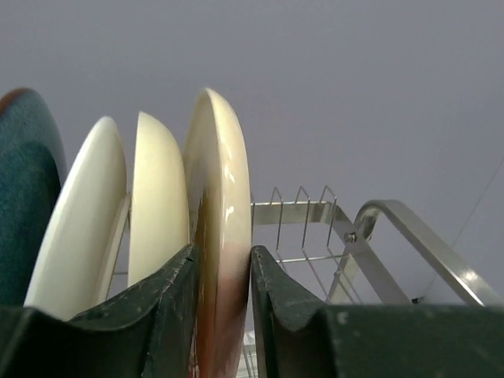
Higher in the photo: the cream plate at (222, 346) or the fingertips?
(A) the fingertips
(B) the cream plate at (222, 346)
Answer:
(A) the fingertips
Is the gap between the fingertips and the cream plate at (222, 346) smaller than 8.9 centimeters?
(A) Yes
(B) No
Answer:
(A) Yes
